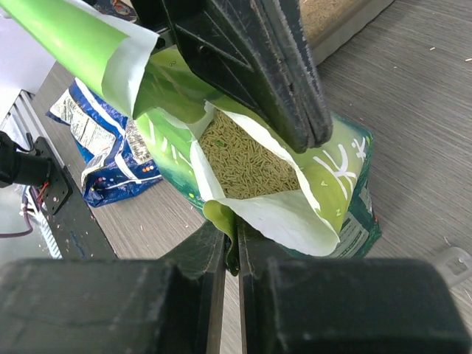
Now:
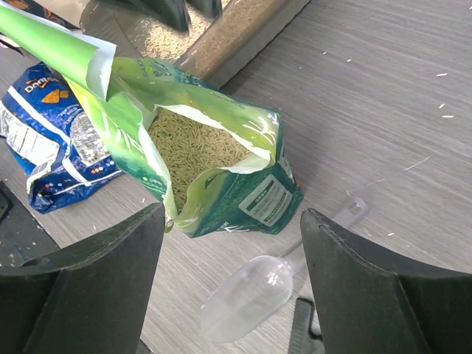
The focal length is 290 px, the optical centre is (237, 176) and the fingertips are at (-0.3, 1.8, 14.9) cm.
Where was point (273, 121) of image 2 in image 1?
[359, 152]
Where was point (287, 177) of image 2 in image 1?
[367, 212]
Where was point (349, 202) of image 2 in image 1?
[448, 253]
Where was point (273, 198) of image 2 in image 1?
[345, 239]
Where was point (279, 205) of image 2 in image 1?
[352, 246]
